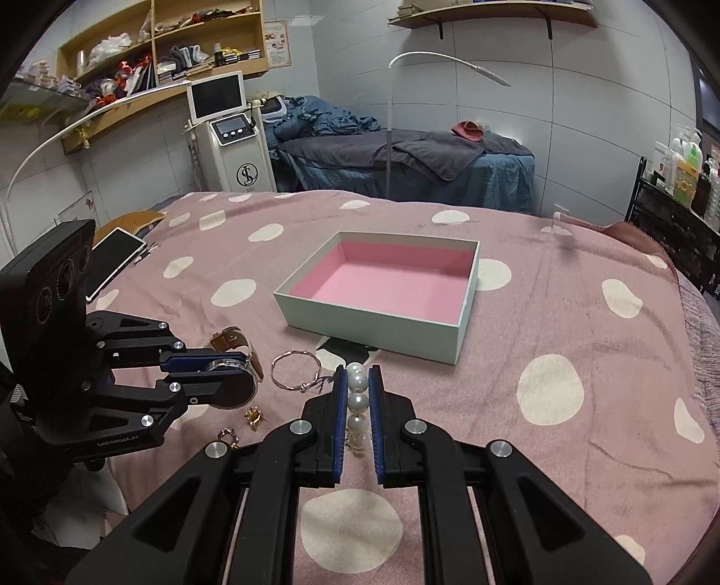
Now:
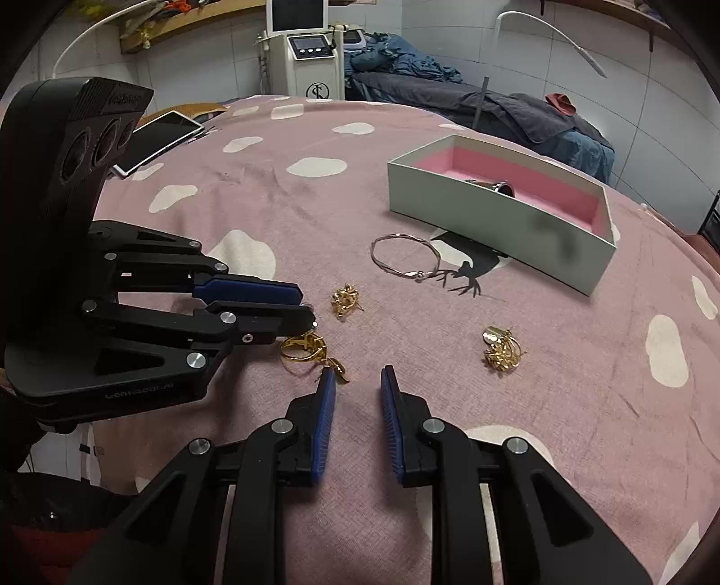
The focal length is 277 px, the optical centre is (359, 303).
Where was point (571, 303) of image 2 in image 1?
[431, 378]
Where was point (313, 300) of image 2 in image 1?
[235, 418]
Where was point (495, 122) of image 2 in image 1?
[408, 170]
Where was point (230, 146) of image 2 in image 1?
[168, 270]
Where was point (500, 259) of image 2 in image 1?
[369, 354]
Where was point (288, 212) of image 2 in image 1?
hidden
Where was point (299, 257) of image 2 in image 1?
hidden
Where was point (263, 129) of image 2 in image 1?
[194, 243]
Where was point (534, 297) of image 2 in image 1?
[394, 384]
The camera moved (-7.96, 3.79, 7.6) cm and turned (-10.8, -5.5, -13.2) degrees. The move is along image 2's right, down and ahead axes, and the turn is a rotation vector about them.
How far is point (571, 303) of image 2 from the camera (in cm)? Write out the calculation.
In image 1: (431, 378)
Lens distortion: too large to triangulate
Estimated depth ≈ 15.7 cm
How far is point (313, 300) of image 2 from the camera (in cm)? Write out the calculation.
In image 1: (235, 418)
Lens distortion: too large to triangulate
Estimated depth ≈ 16.9 cm
